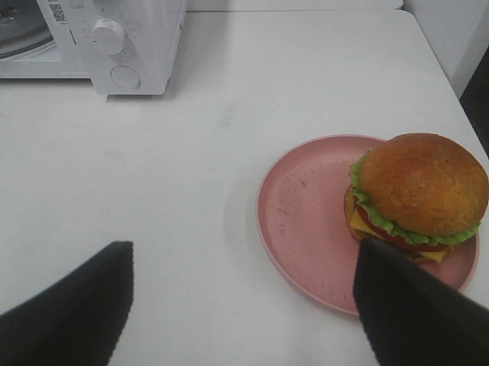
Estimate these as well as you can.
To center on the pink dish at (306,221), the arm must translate right.
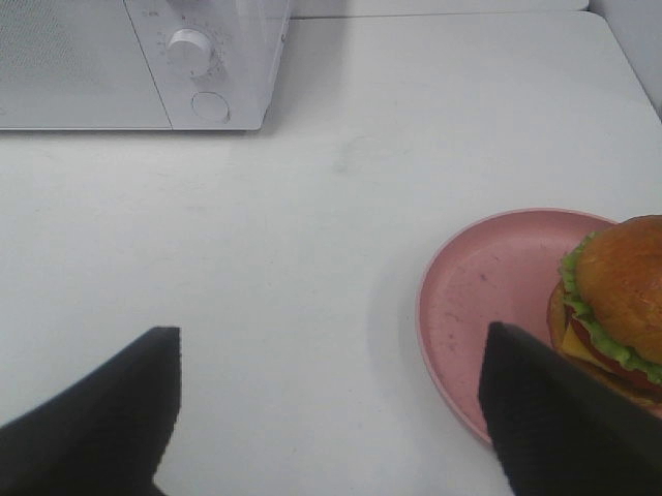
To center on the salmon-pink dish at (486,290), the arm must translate right.
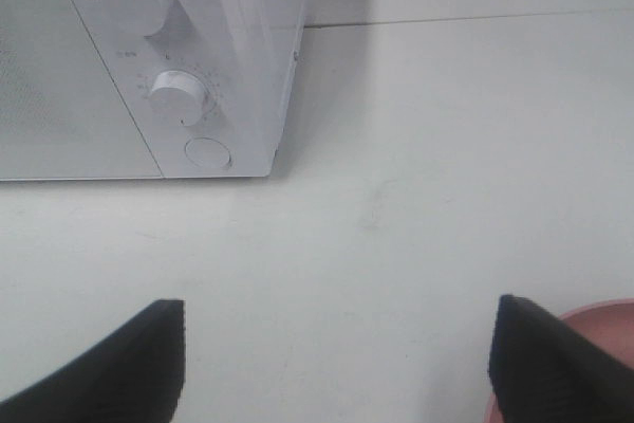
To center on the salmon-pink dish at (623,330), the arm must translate right.
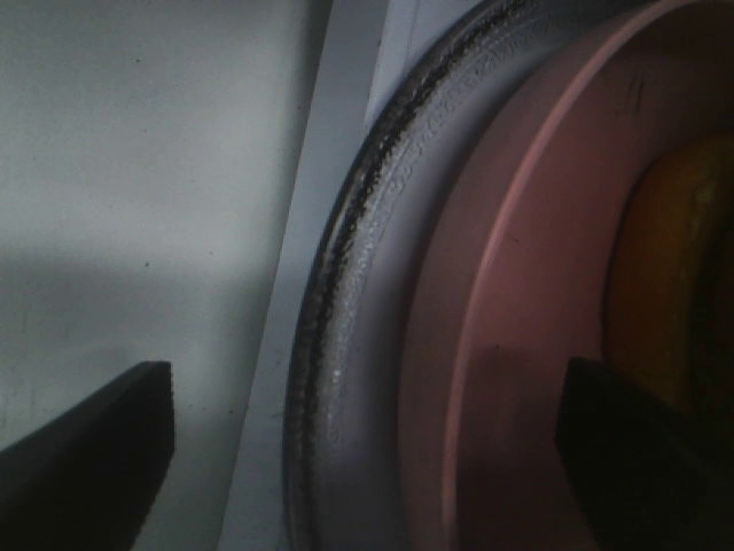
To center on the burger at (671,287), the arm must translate right.
